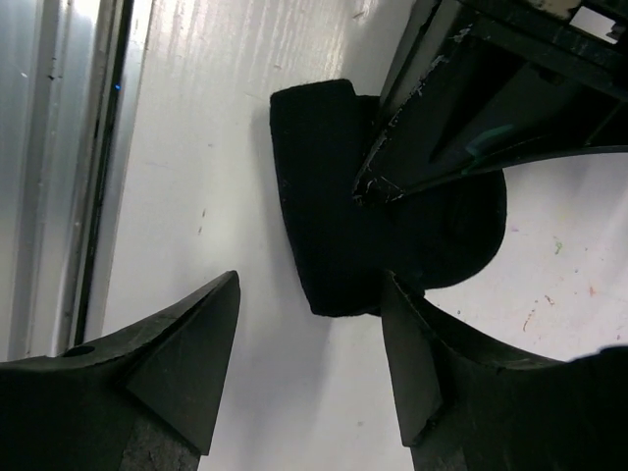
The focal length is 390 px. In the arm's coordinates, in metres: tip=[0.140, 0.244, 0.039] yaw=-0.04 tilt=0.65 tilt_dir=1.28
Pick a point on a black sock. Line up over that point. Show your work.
Black sock: pixel (334, 216)
Going straight down, the gripper lands at: (304, 271)
Error right in the image ~ 0.012 m
Error up in the image ~ 0.024 m
Image right, in the arm's axes = (cos(yaw), sin(yaw)) = (cos(-0.04), sin(-0.04)) = (0.999, -0.040)
Image up, in the arm's axes = (-sin(yaw), cos(yaw)) = (0.040, 0.999)
Move = error right * image right + error up * image up = 0.012 * (0.999, -0.040) + 0.024 * (0.040, 0.999) = (0.013, 0.023) m
Goal = tip + move = (0.140, 0.244) + (0.013, 0.023) = (0.153, 0.267) m
Distance to move = sqrt(0.013**2 + 0.023**2) = 0.026 m
Lined up before the move (within 0.02 m)? 0.026 >= 0.02, so no
